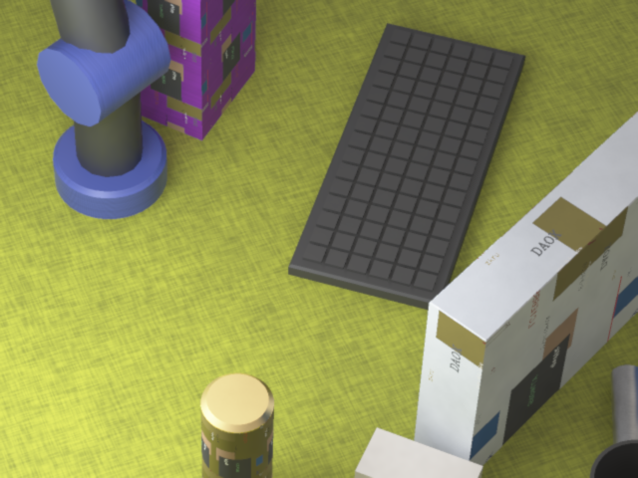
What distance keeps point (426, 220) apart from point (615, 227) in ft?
0.781

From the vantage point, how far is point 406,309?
1851 mm

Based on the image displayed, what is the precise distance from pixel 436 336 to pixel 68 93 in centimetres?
37.9

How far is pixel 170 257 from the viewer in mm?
1879

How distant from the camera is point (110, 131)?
72.65 inches

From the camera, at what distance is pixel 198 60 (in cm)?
188.7

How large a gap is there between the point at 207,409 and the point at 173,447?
0.487ft

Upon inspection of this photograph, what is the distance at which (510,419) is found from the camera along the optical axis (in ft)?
5.732

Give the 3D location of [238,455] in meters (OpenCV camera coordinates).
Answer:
(-0.058, 0.157, 1.632)

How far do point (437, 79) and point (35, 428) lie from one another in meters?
0.496

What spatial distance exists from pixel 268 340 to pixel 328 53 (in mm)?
331

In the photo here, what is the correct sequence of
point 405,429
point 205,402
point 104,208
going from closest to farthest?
point 205,402
point 405,429
point 104,208

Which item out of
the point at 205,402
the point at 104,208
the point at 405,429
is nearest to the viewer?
the point at 205,402

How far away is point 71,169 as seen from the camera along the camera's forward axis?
1.891 m

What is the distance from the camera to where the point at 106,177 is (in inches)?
74.29

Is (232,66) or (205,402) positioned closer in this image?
(205,402)

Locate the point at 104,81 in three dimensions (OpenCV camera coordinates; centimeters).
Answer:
(-17.0, -12.5, 178.0)

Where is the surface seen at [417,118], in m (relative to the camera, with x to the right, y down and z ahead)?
(0.086, -0.106, 1.966)

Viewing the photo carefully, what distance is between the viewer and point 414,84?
1.994 m

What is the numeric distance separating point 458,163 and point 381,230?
102mm

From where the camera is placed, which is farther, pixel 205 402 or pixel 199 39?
pixel 199 39

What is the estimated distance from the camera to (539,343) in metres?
1.701
